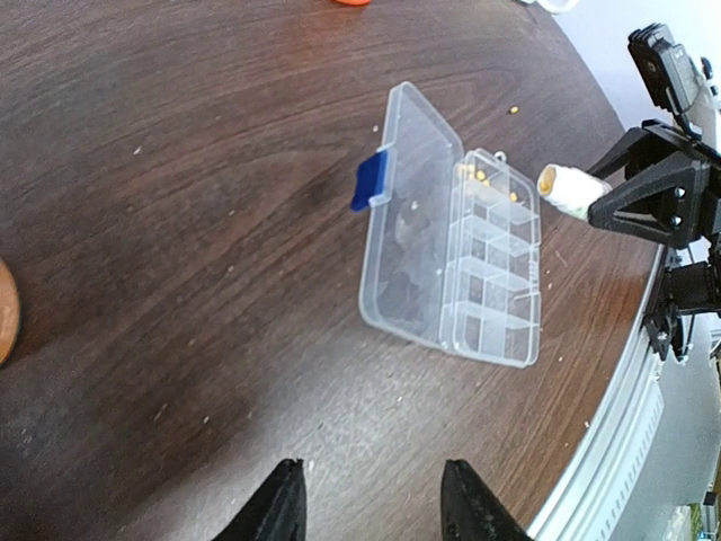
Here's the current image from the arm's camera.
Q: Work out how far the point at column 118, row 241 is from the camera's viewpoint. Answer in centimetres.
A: I'd estimate 13.4 cm.
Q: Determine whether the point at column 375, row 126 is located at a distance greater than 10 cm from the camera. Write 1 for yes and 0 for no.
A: 1
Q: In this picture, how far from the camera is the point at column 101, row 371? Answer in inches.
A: It's about 4.8 in away.
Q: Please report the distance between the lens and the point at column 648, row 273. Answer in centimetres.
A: The point at column 648, row 273 sits about 37.7 cm away.
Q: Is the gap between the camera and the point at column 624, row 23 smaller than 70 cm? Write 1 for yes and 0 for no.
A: 1
